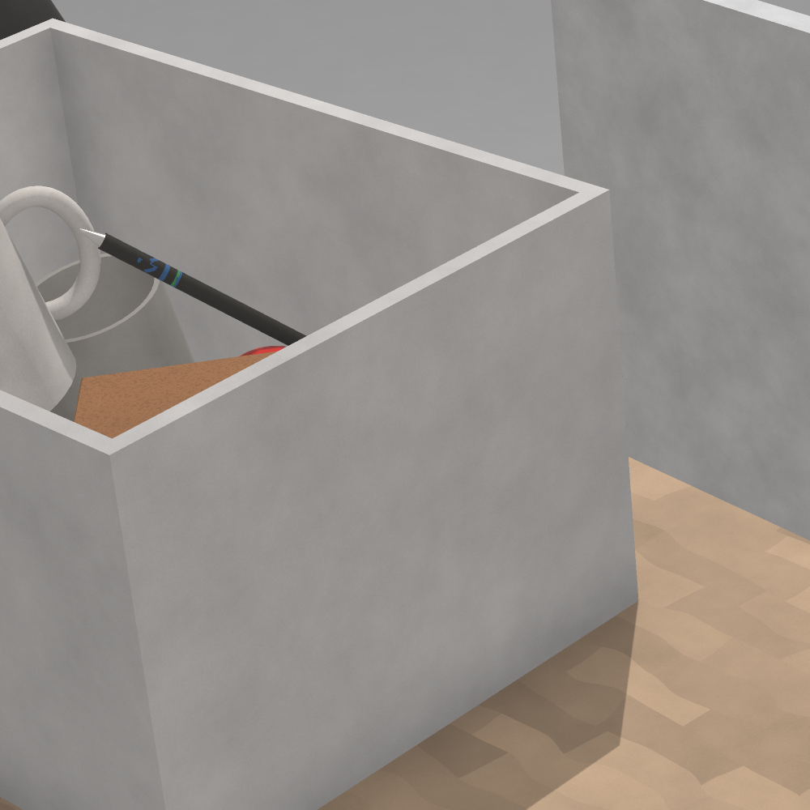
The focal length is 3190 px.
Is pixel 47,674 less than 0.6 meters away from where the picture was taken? No.
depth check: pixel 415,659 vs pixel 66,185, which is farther pixel 66,185
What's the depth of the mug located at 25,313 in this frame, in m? 1.48
